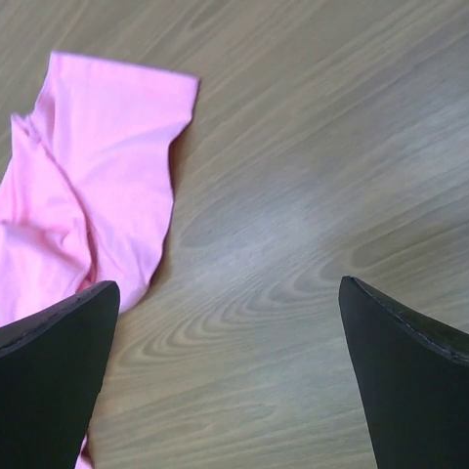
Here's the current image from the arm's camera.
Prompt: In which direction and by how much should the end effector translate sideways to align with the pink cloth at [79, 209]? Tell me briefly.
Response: 144mm to the left, roughly.

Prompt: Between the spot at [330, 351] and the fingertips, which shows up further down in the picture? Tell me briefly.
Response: The spot at [330, 351] is further down in the picture.

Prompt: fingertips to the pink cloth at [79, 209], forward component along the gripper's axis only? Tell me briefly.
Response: Still 169mm.

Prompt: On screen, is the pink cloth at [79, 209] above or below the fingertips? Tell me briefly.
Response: The pink cloth at [79, 209] appears above the fingertips in the picture.

